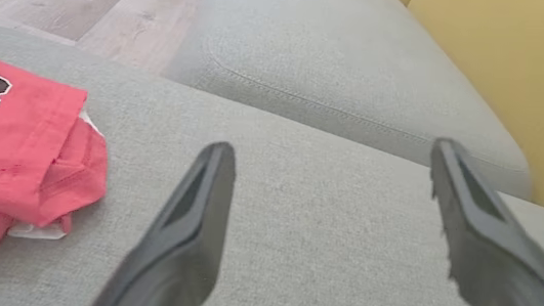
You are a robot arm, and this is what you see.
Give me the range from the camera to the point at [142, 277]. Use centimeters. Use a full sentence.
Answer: The point at [142, 277] has a depth from the camera of 7.8 cm.
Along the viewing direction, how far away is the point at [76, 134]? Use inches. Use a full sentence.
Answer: In camera coordinates, the point at [76, 134] has a depth of 12.5 in.
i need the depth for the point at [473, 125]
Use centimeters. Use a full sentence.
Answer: The range from the camera to the point at [473, 125] is 73.5 cm.
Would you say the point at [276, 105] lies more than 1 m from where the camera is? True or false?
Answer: False
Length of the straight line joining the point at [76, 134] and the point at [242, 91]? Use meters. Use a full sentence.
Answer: The distance of the point at [76, 134] from the point at [242, 91] is about 0.333 m.
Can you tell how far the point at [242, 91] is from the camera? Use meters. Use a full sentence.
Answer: Seen from the camera, the point at [242, 91] lies at a depth of 0.633 m.
